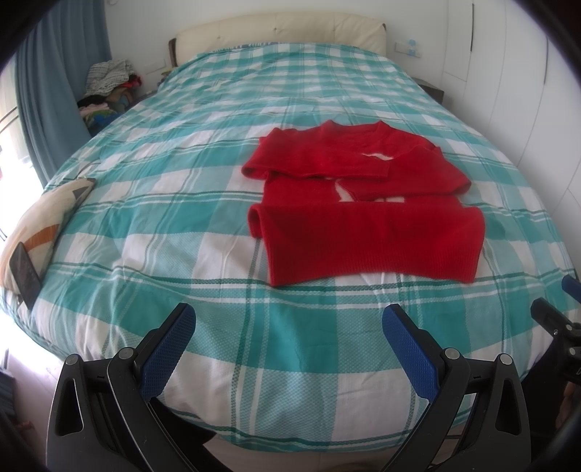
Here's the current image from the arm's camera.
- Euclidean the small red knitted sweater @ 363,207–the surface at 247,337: 21 cm.
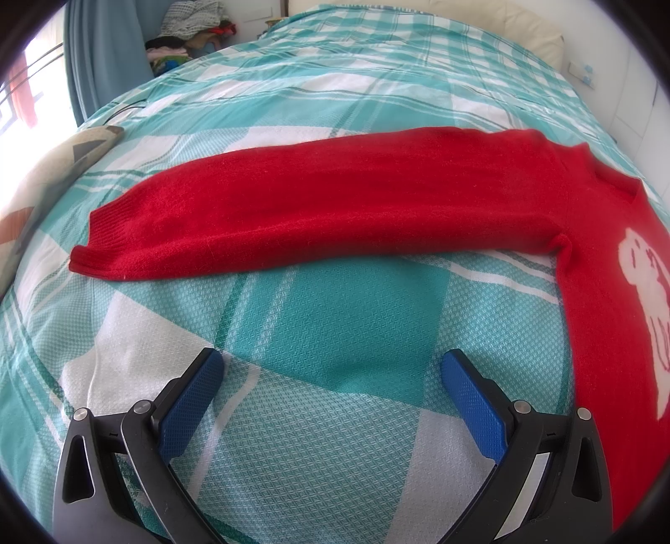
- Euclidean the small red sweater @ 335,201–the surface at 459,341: 9 cm.
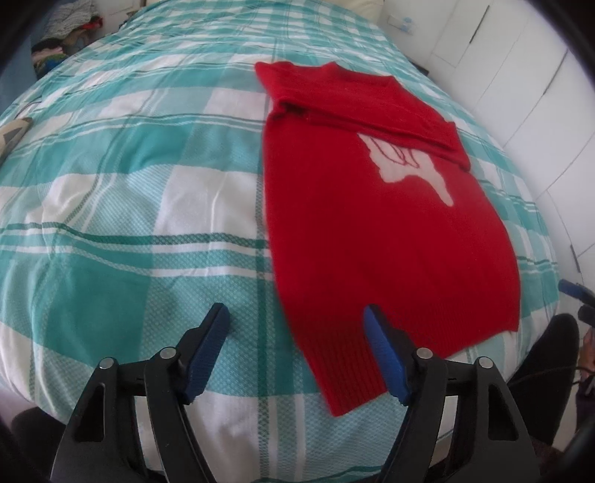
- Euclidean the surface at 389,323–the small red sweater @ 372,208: 11 cm.
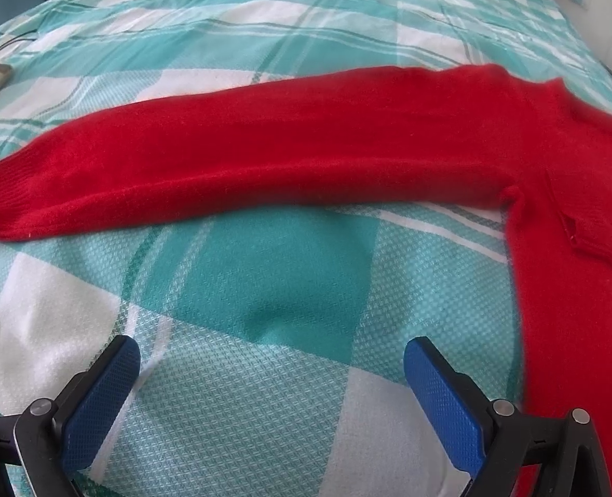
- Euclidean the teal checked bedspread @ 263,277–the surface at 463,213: 11 cm.
